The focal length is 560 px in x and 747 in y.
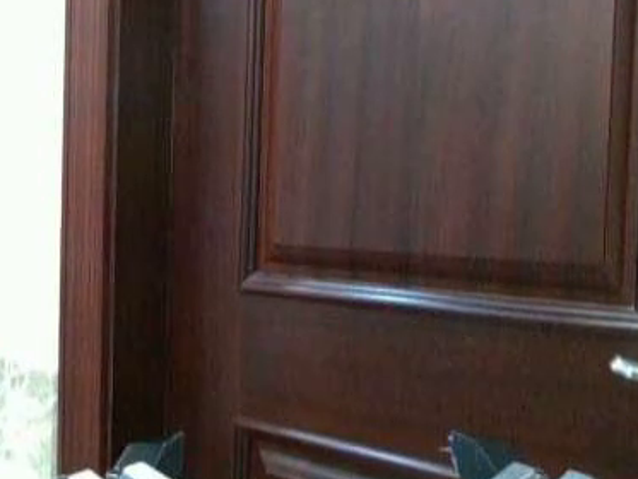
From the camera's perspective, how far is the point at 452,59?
0.581m

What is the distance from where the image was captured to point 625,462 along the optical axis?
0.507 metres

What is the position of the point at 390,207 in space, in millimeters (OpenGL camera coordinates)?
(77, 26, -606)

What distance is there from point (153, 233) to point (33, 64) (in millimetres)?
240

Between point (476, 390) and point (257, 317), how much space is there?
0.856ft

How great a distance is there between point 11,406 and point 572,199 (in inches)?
27.06

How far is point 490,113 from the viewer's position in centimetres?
56.4

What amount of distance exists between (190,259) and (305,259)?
0.542 ft

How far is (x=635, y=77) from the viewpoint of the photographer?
511 mm

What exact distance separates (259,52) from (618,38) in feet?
1.245

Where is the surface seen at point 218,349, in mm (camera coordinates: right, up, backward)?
(-128, -104, -697)

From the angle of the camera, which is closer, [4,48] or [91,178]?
[91,178]

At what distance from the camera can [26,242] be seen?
0.717 m

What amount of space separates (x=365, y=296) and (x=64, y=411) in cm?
37.9

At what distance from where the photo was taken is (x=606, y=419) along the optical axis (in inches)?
20.26

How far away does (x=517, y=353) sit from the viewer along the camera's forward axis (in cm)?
54.8

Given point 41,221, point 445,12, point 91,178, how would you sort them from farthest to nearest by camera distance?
point 41,221, point 91,178, point 445,12

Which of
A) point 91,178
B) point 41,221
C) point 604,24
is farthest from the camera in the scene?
point 41,221

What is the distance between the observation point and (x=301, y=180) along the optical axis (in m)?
0.653

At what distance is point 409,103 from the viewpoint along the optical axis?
60.0 cm

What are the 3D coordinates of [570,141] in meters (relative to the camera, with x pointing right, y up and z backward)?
(0.233, 0.068, -0.532)

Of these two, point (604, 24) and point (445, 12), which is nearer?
point (604, 24)

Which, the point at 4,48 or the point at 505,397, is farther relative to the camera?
the point at 4,48
